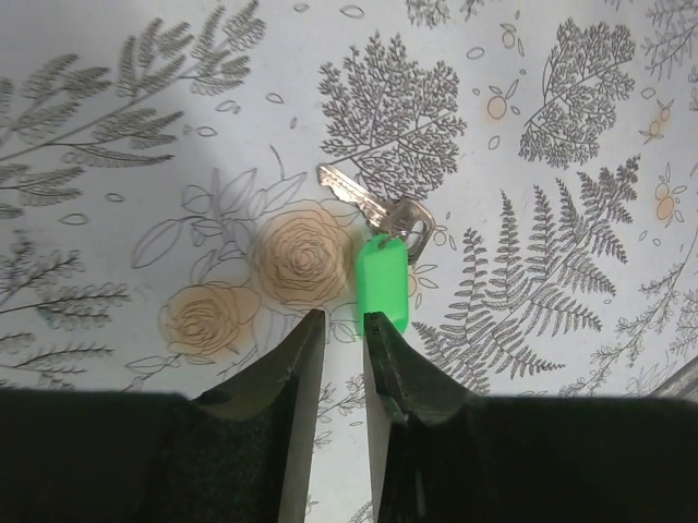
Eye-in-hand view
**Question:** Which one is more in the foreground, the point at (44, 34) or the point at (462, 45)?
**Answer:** The point at (44, 34)

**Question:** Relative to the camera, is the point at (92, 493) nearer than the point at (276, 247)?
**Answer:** Yes

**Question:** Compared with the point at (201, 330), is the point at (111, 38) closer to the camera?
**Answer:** Yes

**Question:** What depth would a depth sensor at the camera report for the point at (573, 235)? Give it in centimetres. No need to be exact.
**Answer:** 20 centimeters

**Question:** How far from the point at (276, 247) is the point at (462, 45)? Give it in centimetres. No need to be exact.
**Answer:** 10 centimeters

